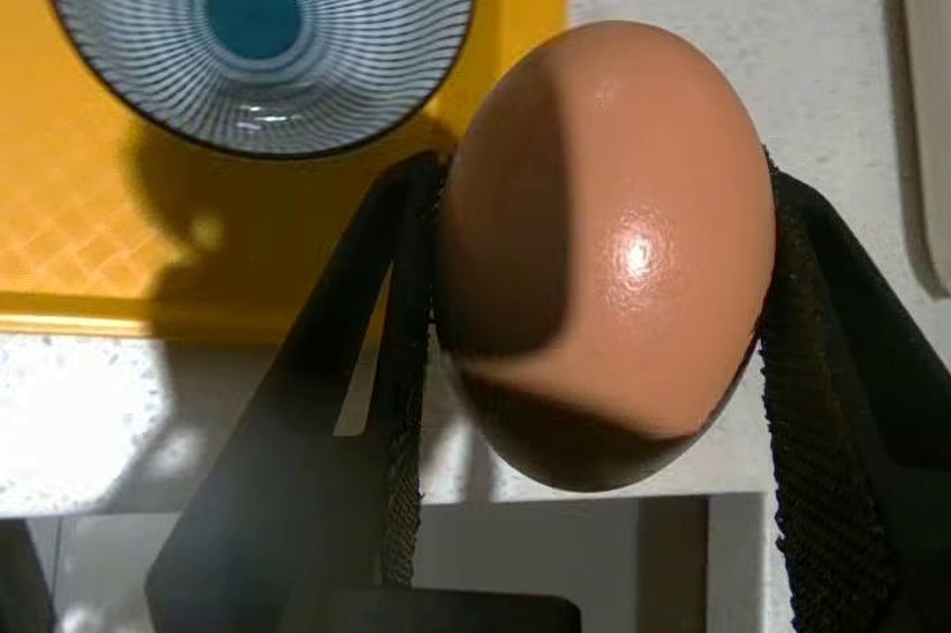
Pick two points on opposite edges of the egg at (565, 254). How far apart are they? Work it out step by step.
Physical size ~ 4.4 cm
Opposite edges: (439, 250), (773, 263)
Apparent size = sqrt((773 - 439)**2 + (263 - 250)**2) = 334 px
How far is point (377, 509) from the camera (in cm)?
7.8
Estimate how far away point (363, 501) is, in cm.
7.8
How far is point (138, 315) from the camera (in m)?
0.245
